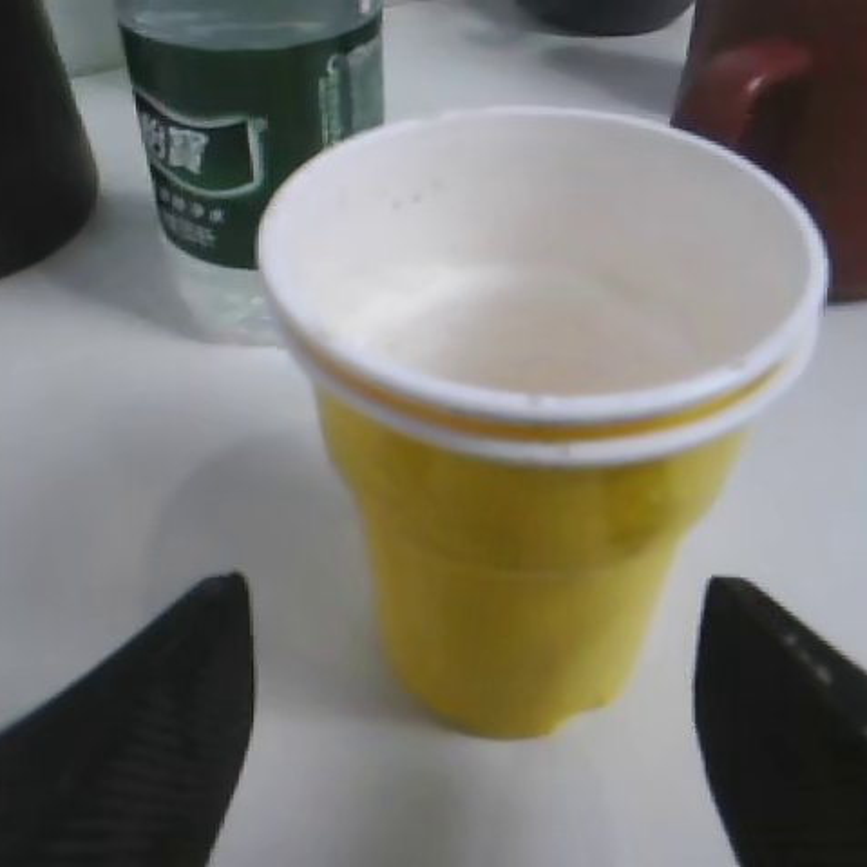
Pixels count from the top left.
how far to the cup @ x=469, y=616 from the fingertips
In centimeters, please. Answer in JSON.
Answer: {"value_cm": 0.7}
